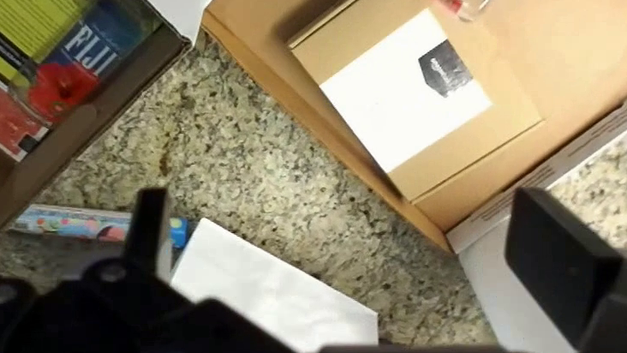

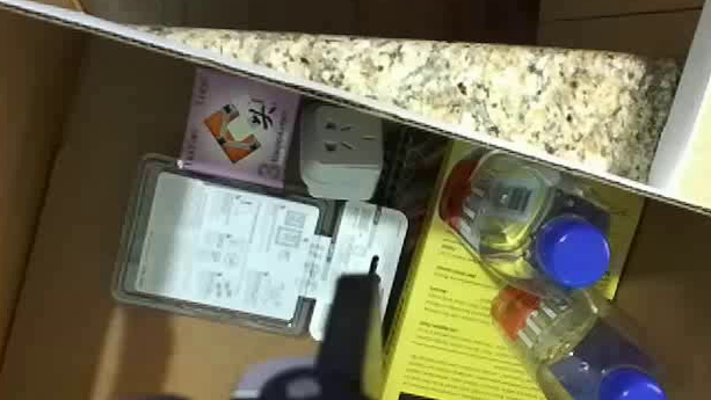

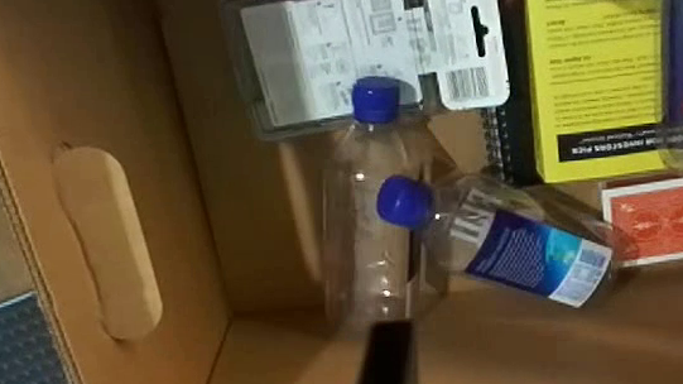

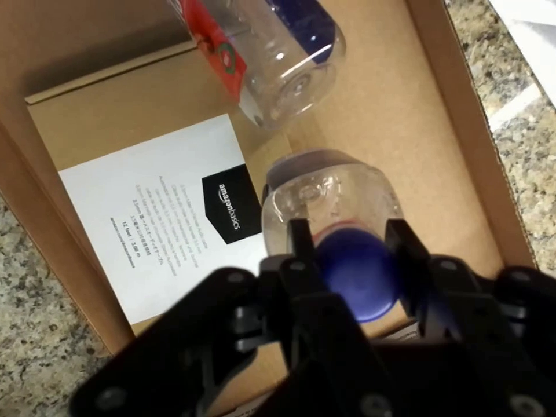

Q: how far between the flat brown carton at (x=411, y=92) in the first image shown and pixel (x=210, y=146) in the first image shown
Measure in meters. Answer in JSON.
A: {"estimate_m": 0.223}
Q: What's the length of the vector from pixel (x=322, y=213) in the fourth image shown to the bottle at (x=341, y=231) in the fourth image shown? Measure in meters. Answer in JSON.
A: {"estimate_m": 0.020}
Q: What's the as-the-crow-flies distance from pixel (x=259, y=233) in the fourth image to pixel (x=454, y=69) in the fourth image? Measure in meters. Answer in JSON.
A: {"estimate_m": 0.186}
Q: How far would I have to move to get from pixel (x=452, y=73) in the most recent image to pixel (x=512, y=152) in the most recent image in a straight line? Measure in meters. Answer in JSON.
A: {"estimate_m": 0.097}
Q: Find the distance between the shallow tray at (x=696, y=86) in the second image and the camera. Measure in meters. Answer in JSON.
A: {"estimate_m": 0.575}
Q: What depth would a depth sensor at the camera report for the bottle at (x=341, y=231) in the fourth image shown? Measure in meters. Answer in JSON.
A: {"estimate_m": 0.157}
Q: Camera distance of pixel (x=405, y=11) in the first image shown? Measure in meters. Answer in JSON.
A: {"estimate_m": 0.614}
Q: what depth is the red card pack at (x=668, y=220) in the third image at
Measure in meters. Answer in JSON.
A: {"estimate_m": 0.648}
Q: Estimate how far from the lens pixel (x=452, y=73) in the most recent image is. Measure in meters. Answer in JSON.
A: {"estimate_m": 0.312}
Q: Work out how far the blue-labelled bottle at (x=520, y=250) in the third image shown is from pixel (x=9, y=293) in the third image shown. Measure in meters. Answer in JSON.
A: {"estimate_m": 1.361}
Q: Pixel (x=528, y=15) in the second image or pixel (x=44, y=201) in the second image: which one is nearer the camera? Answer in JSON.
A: {"estimate": "pixel (x=44, y=201) in the second image"}
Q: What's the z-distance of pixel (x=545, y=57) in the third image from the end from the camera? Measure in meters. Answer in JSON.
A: {"estimate_m": 0.588}
